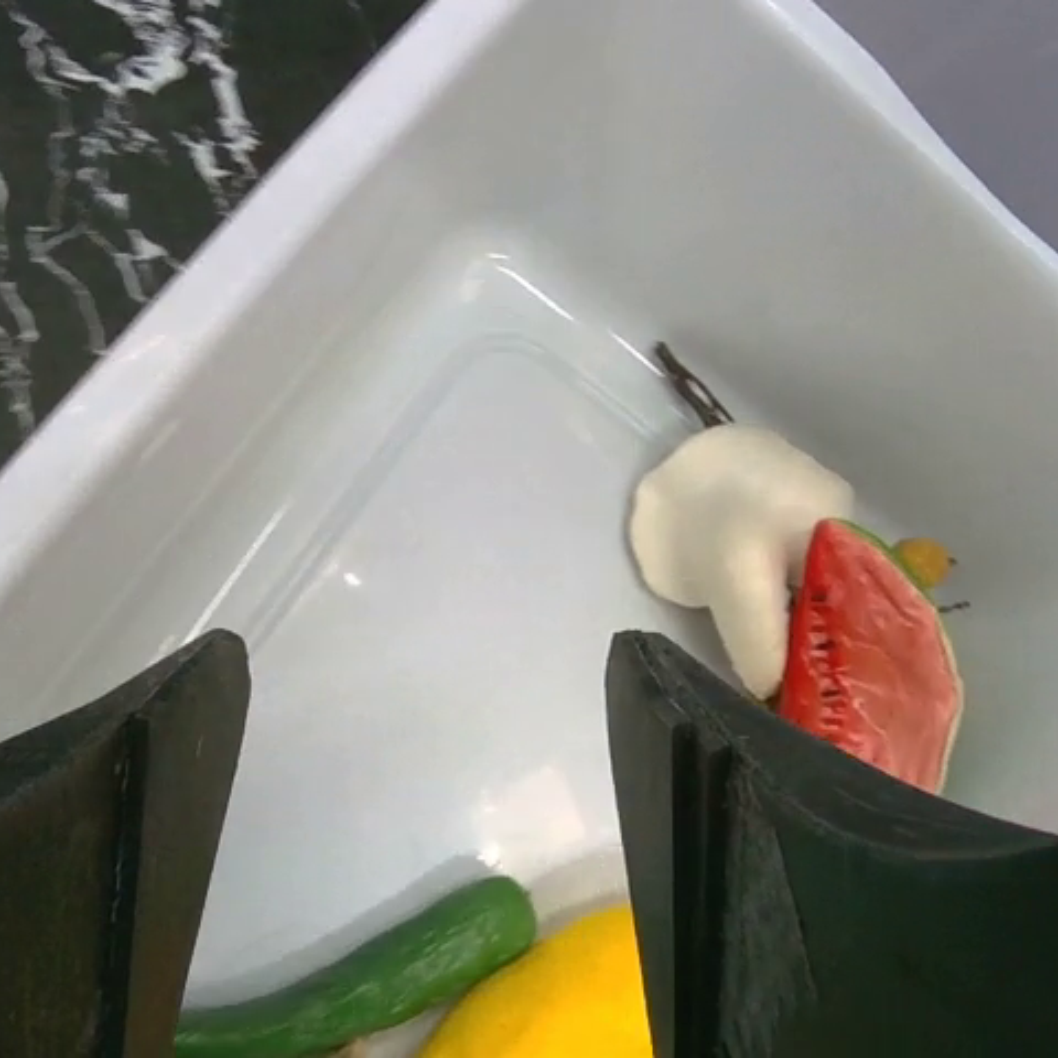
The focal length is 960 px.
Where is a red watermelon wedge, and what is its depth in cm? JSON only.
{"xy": [869, 682], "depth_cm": 33.6}
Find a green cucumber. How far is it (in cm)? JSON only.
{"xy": [419, 964], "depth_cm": 30.5}
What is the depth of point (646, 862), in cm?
11.8
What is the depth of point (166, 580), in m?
0.305
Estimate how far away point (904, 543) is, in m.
0.394
